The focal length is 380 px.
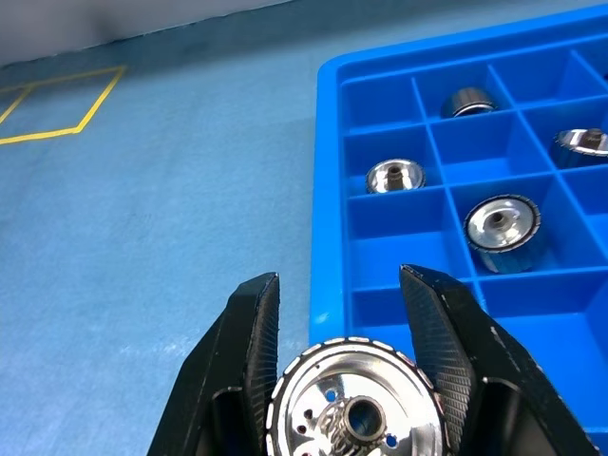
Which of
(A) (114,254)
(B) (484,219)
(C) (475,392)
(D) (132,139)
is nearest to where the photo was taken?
(C) (475,392)

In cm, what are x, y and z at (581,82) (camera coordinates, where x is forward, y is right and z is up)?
(23.4, 17.8, 9.5)

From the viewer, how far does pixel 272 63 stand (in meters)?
0.42

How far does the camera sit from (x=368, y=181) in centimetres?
24.4

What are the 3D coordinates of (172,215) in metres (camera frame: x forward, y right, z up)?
(0.304, -0.107, 0.013)

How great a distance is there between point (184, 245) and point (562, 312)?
24.2 centimetres

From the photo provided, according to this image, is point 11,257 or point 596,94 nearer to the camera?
point 596,94

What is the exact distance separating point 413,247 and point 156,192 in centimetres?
22.5

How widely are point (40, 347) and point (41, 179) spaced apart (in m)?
0.21

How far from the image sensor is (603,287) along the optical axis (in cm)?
16.9

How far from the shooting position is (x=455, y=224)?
0.20m

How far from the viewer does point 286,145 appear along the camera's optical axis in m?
0.32

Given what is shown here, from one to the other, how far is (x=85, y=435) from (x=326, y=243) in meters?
0.18

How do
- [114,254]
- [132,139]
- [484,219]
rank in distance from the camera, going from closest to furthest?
[484,219] < [114,254] < [132,139]

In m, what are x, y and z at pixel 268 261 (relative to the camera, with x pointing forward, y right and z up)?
(0.255, -0.024, -0.021)

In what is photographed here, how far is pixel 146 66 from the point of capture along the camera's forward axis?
0.49 meters

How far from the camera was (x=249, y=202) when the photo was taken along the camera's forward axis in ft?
0.96

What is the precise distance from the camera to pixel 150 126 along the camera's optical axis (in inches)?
15.60

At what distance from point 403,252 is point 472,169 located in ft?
0.26

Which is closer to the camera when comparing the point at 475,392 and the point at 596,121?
the point at 475,392

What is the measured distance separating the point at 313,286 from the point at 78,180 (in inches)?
12.48

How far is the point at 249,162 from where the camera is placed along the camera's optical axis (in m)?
0.32
